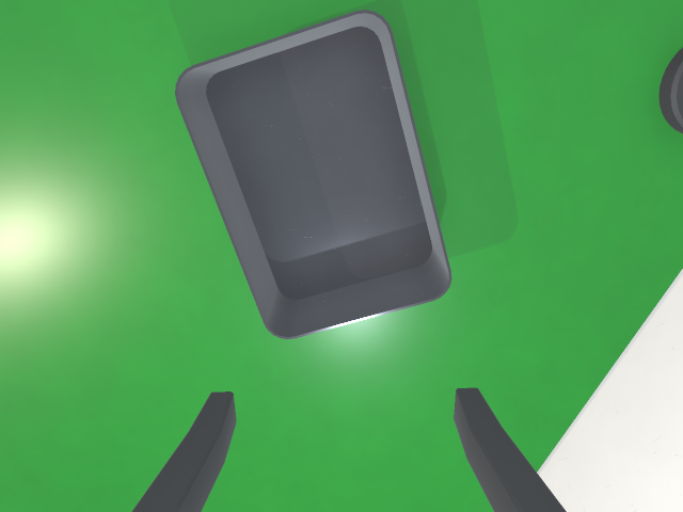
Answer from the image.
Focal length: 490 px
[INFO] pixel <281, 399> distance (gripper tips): 42.8 cm
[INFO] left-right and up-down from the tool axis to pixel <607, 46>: right by 23.5 cm and up by 11.1 cm
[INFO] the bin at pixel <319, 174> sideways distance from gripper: left by 2.0 cm
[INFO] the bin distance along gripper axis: 34.3 cm
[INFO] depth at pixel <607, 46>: 43.1 cm
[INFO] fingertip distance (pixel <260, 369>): 41.1 cm
